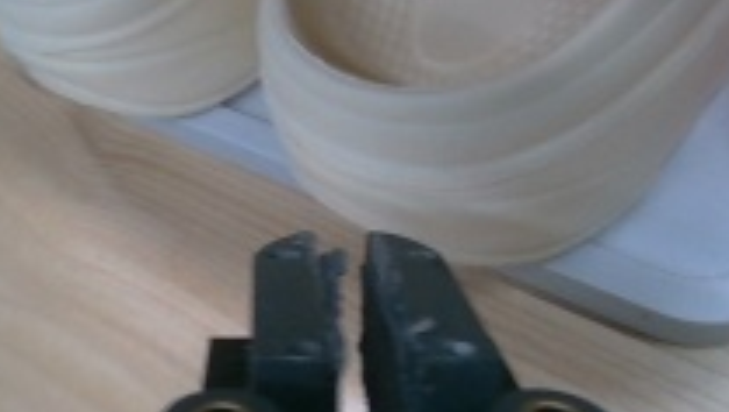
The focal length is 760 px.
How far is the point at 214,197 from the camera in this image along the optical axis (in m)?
0.206

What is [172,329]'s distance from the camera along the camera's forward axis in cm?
18.8

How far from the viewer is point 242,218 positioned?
7.90 inches

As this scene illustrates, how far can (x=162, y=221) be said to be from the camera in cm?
20.5

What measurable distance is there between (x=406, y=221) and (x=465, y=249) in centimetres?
1.4

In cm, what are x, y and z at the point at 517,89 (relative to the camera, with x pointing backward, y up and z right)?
(-12.7, 1.9, 2.4)

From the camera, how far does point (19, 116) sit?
0.236m

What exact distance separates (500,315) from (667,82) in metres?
0.061

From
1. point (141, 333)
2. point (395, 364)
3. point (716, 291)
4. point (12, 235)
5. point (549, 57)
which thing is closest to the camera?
point (395, 364)

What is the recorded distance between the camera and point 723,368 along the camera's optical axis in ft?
0.526

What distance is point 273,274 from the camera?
93mm

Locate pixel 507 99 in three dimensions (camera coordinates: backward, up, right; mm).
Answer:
(-128, 17, 23)

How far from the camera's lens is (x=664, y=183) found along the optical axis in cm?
17.1

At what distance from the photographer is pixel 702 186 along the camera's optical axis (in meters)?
0.168

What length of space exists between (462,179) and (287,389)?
0.231ft

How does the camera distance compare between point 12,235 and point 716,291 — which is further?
point 12,235

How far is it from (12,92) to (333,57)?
0.143m

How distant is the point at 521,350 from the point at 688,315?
3.4 centimetres

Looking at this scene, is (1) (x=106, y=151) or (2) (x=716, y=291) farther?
(1) (x=106, y=151)

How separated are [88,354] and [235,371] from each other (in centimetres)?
11.8

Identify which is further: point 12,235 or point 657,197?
point 12,235

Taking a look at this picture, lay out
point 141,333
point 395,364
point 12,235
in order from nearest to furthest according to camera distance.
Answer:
point 395,364
point 141,333
point 12,235

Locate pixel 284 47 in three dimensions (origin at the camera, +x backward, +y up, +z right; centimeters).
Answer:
(-14.1, 2.9, -1.5)
